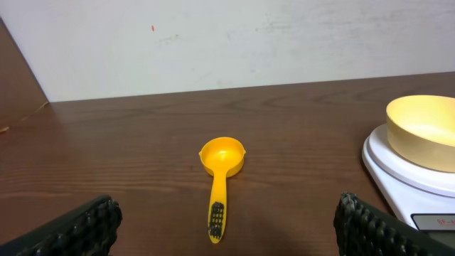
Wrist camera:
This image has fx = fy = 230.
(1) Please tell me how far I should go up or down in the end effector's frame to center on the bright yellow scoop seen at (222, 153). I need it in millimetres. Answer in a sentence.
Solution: Move 121 millimeters down.
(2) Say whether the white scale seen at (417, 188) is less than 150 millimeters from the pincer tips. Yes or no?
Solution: No
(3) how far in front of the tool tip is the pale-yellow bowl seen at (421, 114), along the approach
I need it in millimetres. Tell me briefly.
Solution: 222 millimeters along the approach axis.
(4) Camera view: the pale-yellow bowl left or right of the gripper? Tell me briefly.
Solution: Right, as far as I can tell.
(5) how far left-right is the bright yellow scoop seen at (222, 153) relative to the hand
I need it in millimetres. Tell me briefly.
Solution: From here, 11 millimeters to the left.
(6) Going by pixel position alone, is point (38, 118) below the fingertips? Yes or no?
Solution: No.
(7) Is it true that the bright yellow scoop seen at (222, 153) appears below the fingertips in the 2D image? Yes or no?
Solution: No.
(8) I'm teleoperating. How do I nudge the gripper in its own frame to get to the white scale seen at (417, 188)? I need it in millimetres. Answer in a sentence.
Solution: The TCP reaches the white scale seen at (417, 188) after a tool-frame translation of 213 millimeters to the right, 102 millimeters down and 132 millimeters forward.
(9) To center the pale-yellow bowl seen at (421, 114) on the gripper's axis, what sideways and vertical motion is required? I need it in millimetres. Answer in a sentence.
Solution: It's 265 millimeters to the right and 49 millimeters down.
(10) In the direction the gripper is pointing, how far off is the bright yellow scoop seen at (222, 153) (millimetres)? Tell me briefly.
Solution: 234 millimeters from the fingertips.
